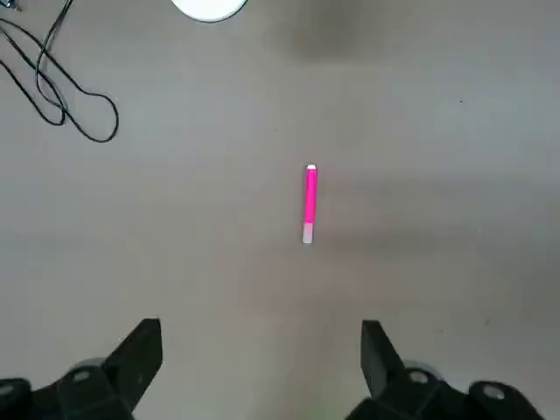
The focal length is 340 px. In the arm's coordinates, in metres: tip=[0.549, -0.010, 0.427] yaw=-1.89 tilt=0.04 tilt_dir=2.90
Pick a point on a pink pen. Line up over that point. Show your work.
Pink pen: pixel (311, 170)
Spot straight below the gripper: (280, 201)
Gap right in the picture: about 0.053 m
Gap up in the picture: about 0.053 m
Picture right, in the arm's axes = (cos(yaw), sin(yaw)) = (cos(-1.89), sin(-1.89)) = (-0.314, -0.949)
Picture up, in the arm's axes = (-sin(yaw), cos(yaw)) = (0.949, -0.314)
Move = gap right * picture right + gap up * picture up = 0.053 * (-0.314, -0.949) + 0.053 * (0.949, -0.314) = (0.034, -0.067) m
Target = tip + move = (0.549, -0.010) + (0.034, -0.067) = (0.583, -0.077) m
Distance to move = sqrt(0.034^2 + (-0.067)^2) = 0.075 m
Lined up before the move (within 0.02 m)? 0.075 >= 0.02, so no
